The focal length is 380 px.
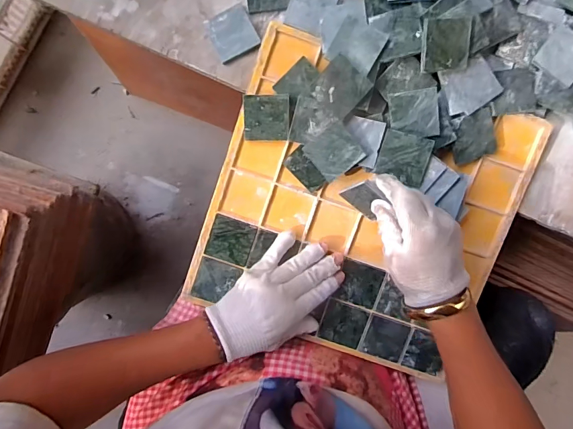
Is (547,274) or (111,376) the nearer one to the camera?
(111,376)

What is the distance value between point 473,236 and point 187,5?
41.2 cm

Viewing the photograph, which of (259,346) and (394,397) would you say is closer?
(259,346)

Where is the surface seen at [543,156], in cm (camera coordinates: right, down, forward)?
(28.3, -6.4, 41.7)

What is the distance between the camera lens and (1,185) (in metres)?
0.460

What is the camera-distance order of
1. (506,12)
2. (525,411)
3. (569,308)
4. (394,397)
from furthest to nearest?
(569,308), (394,397), (506,12), (525,411)

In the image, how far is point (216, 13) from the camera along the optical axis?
41.6 cm

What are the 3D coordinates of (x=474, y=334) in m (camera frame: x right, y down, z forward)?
(0.170, 0.109, 0.343)

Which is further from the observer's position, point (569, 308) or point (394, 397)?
point (569, 308)

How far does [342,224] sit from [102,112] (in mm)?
709

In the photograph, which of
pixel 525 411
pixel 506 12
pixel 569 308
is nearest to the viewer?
pixel 525 411

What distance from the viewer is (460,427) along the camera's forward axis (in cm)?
35.2

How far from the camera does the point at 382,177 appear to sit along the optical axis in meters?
0.353

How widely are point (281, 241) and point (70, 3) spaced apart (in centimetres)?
34.7

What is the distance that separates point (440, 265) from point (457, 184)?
0.108 m

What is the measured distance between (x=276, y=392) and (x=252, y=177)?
0.730 ft

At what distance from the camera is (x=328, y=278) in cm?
41.9

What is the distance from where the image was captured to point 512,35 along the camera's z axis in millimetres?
401

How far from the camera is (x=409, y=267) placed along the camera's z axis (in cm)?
33.0

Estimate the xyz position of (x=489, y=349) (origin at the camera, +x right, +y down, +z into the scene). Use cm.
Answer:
(18.5, 12.3, 34.5)

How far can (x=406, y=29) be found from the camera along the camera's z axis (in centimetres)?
38.2

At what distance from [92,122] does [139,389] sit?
27.87 inches

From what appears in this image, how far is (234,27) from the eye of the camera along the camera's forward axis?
1.359ft
